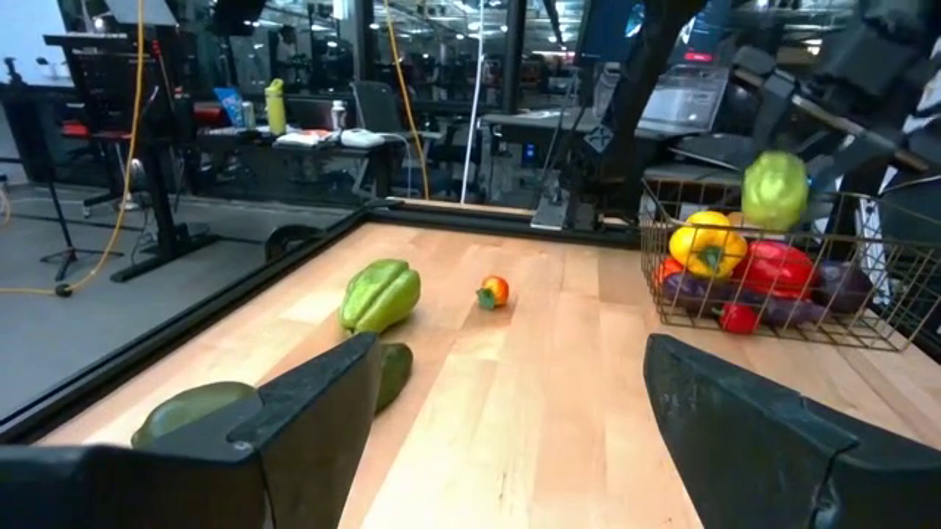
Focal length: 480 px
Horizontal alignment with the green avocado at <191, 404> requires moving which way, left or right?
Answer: left
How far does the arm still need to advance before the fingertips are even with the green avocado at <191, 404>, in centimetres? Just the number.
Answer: 15.7
